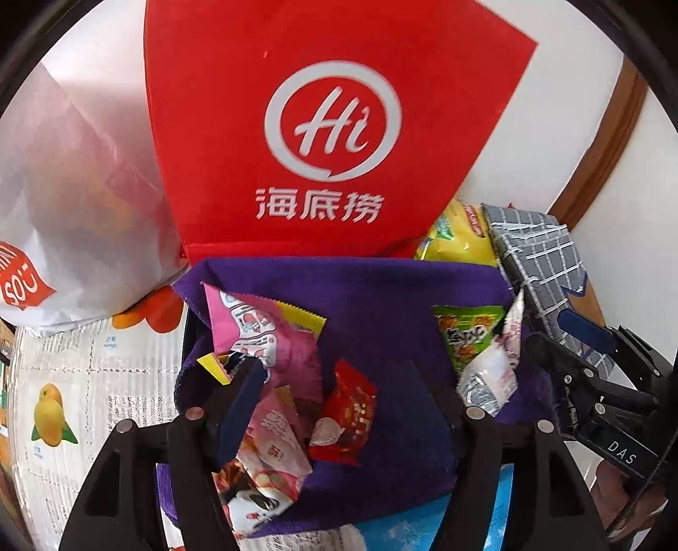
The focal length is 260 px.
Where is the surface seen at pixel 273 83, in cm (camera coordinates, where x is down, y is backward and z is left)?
(-11.4, -10.4, 3.3)

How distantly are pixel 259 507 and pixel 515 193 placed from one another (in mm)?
553

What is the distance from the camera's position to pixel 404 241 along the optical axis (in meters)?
0.235

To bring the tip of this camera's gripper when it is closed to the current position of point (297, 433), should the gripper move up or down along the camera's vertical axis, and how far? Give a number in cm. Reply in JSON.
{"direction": "down", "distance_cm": 4.6}

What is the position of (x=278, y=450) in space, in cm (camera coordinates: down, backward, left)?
(7.9, -11.3, 2.8)

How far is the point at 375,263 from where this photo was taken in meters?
0.238

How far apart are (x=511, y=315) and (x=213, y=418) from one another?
27.5 centimetres

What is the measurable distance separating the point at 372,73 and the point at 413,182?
9.1cm

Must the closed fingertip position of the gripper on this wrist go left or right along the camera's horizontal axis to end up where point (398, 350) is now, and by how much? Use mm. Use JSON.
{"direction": "right", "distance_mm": 58}

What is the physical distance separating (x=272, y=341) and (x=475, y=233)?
288 mm

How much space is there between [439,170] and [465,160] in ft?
0.080

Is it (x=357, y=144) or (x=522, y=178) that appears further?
(x=522, y=178)

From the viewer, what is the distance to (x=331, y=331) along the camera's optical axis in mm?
226

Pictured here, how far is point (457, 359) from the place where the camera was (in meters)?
0.222

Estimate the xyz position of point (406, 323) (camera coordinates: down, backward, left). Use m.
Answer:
(0.028, -0.244, -0.069)

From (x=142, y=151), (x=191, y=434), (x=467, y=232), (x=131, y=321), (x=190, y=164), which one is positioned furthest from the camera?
(x=467, y=232)

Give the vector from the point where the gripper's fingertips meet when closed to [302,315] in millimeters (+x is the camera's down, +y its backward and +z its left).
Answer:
(-18, -72, 25)

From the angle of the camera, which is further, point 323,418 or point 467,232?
point 467,232

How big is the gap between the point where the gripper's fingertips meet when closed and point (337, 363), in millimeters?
47

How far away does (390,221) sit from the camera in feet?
0.684

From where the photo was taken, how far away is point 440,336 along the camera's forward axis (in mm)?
244

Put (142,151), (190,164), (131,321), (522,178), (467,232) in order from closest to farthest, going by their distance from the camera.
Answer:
(190,164) → (142,151) → (131,321) → (467,232) → (522,178)

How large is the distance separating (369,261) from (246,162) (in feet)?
0.456

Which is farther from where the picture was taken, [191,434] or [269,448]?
[269,448]

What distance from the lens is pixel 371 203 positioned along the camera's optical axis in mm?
191

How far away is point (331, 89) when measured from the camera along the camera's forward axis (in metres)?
0.113

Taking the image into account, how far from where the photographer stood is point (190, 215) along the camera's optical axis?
168 mm
